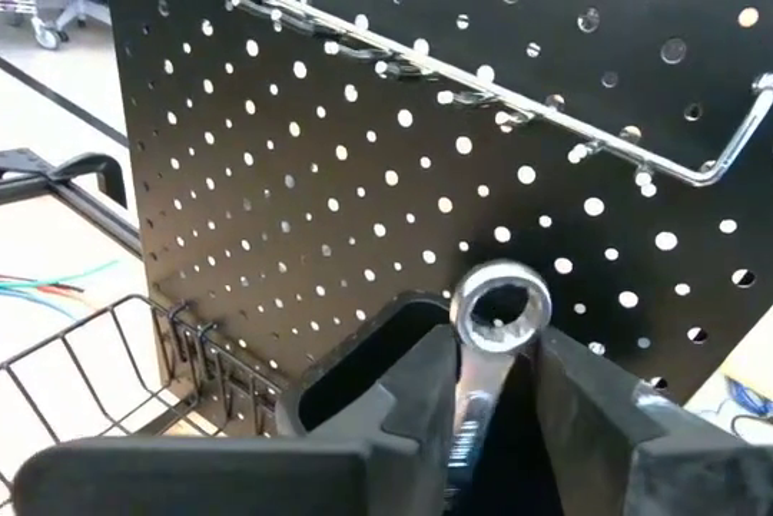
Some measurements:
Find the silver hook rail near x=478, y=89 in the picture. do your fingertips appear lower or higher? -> In the picture, the fingertips appear lower than the silver hook rail near x=478, y=89.
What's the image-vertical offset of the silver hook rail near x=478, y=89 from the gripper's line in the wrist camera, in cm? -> Target offset 5.5 cm up.
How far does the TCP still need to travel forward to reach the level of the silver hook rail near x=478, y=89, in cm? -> That'd be 7.1 cm.
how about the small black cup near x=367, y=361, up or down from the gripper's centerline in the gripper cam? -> Down in the wrist-cam view.
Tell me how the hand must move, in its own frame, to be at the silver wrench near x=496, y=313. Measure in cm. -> The fingertips need to go 0.0 cm left, 0.4 cm up and 0.6 cm forward.
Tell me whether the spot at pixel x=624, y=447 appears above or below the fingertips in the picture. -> In the picture, the spot at pixel x=624, y=447 is below the fingertips.
